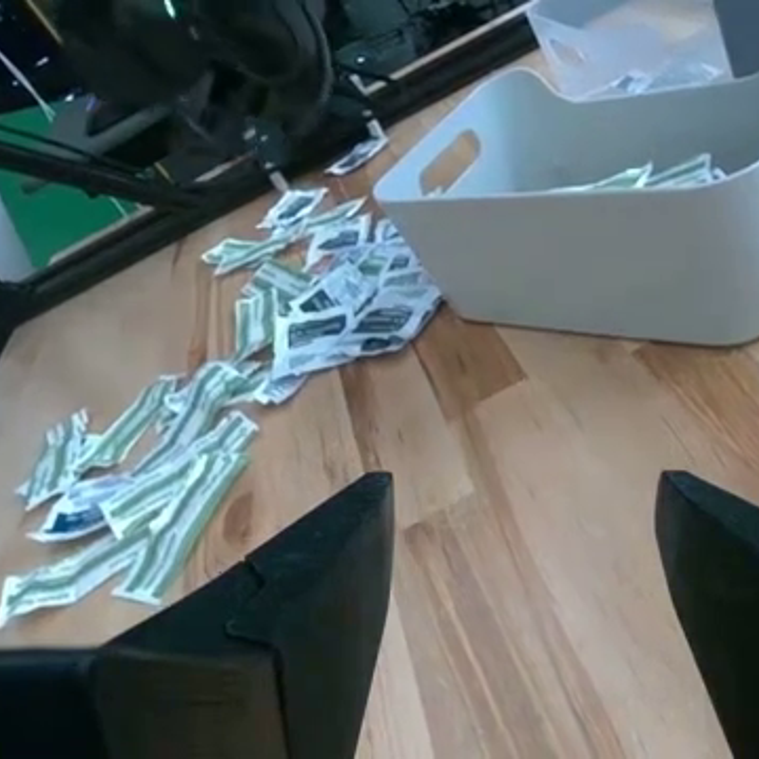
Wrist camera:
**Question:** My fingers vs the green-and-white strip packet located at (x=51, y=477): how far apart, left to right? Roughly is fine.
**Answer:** 27 centimeters to the left

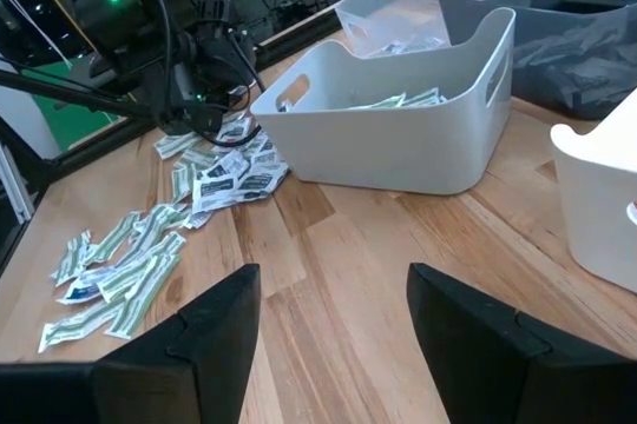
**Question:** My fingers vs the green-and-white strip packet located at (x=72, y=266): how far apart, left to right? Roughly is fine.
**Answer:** 27 centimeters to the left

